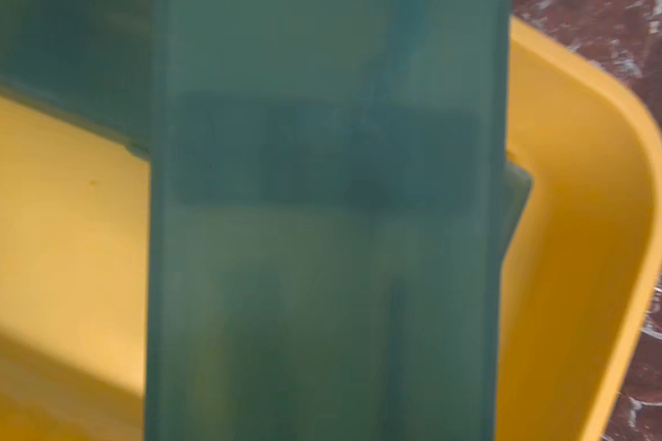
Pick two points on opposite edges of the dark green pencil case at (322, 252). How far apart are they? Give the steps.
Physical size ≈ 6.8 cm
Edge pixels: (149, 248), (502, 257)
Size in the image = √((502 − 149)² + (257 − 248)²) = 353 px
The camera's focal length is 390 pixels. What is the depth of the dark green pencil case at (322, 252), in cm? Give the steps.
Depth = focal length × physical size ÷ size in the image = 390 × 6.8 ÷ 353 = 7.5 cm
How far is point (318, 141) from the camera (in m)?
0.075
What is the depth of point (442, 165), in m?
0.074
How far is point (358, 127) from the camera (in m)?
0.075
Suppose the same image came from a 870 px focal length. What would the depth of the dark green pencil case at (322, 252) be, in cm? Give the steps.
Depth = focal length × physical size ÷ size in the image = 870 × 6.8 ÷ 353 = 16.8 cm
